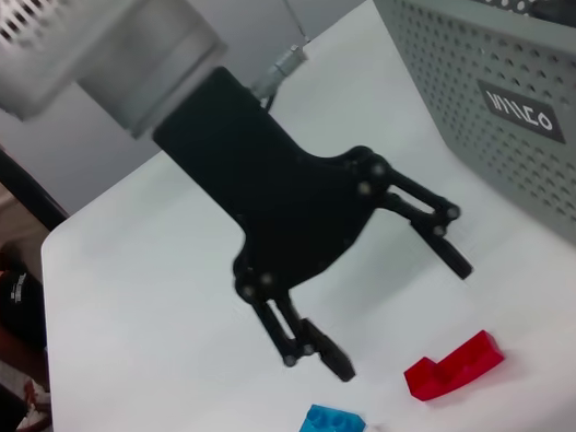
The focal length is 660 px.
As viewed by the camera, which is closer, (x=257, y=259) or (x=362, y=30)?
(x=257, y=259)

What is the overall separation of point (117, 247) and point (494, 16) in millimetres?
450

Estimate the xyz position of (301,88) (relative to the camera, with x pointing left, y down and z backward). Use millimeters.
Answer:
(-13, -130, -668)

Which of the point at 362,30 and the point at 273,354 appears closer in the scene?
the point at 273,354

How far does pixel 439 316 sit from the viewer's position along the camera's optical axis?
1.251 ft

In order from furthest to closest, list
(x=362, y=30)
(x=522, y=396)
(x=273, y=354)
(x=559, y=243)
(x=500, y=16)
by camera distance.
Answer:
1. (x=362, y=30)
2. (x=273, y=354)
3. (x=559, y=243)
4. (x=522, y=396)
5. (x=500, y=16)

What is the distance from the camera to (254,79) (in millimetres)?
846

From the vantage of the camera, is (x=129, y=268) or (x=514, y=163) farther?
(x=129, y=268)

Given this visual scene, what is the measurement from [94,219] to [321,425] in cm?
42.0

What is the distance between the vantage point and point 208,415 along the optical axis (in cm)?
41.8

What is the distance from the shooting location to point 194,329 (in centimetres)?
48.4

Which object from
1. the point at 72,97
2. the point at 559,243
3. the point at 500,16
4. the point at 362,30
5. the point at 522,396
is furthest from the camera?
the point at 72,97

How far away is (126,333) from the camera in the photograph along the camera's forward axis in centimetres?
52.5

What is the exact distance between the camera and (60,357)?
0.548 meters

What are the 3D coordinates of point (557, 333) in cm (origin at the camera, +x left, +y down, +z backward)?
(-13.5, 5.8, -33.8)

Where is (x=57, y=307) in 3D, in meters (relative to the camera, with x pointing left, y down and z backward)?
(0.211, 0.084, -0.607)

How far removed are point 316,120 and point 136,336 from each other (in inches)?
9.78

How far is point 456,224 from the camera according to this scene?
0.424m

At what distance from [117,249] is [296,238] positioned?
0.398 meters

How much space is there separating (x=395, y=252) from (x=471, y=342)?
103 millimetres

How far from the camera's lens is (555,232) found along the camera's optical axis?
1.249 feet

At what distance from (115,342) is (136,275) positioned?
7.4cm

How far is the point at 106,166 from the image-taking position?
2.791ft
